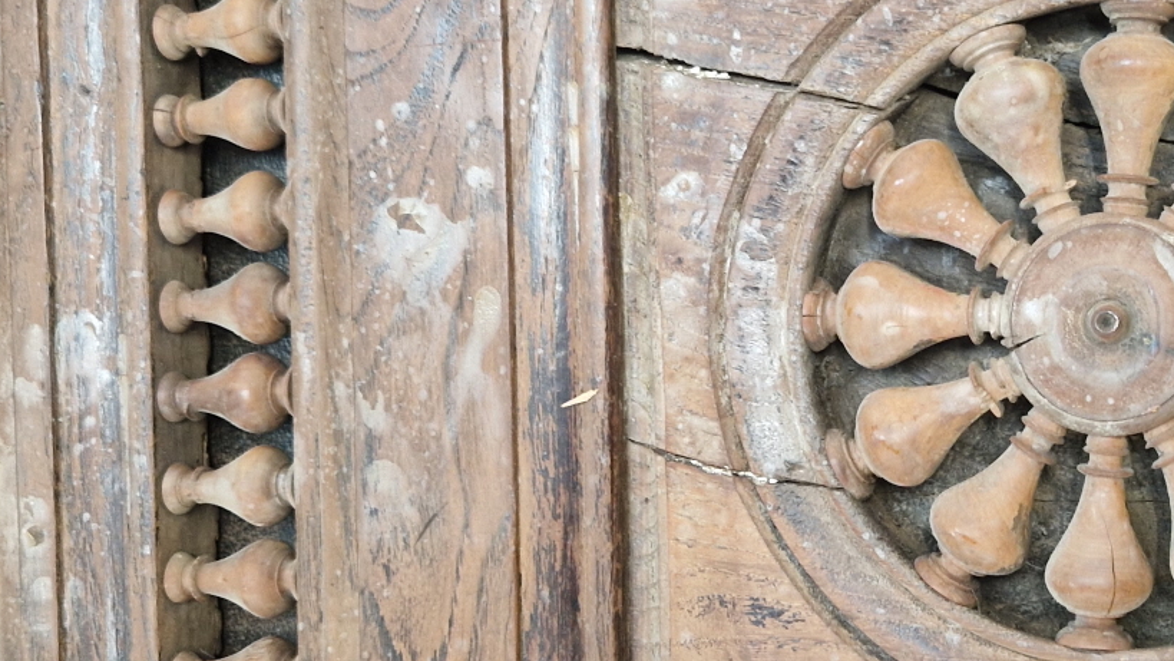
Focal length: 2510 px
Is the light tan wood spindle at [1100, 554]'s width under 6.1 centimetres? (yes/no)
Yes
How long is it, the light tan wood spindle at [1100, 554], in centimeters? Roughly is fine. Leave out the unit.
5
